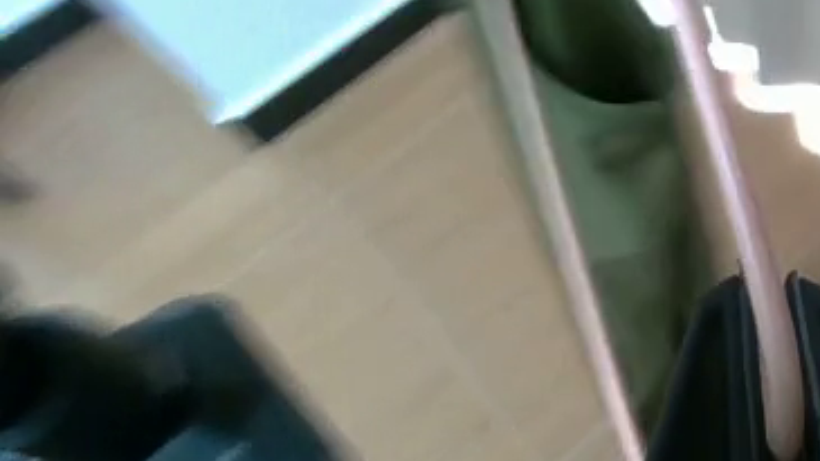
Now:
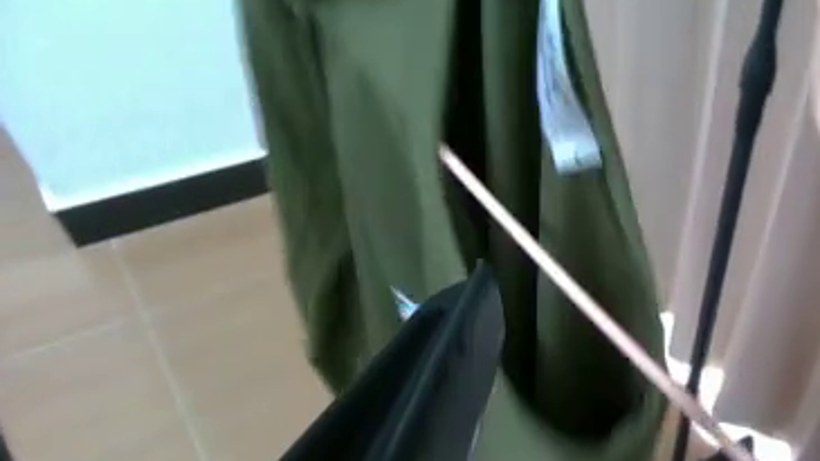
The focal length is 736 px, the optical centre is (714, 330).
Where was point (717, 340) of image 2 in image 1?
out of view
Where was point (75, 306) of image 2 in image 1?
[277, 206]
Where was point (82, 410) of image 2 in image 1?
[316, 295]
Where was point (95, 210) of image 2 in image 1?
[259, 112]
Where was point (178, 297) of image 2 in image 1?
[353, 177]
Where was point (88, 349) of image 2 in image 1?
[301, 241]
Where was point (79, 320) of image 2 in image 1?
[285, 217]
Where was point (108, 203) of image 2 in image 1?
[267, 103]
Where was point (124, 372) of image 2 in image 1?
[335, 255]
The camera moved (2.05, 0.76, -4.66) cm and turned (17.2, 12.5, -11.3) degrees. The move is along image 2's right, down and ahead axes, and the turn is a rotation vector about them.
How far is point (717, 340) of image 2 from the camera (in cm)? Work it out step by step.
In image 1: out of view, so can't triangulate
Depth by eye ≈ 130.8 cm
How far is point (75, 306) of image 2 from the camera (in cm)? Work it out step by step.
In image 1: (277, 206)
Lens distortion: too large to triangulate
Depth by eye ≈ 142.2 cm
